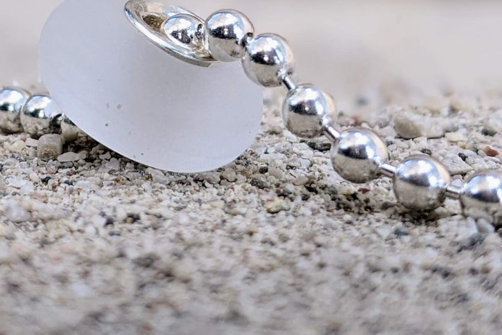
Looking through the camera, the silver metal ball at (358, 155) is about three inches away.
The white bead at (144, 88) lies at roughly three inches from the camera.
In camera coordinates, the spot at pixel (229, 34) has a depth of three inches.
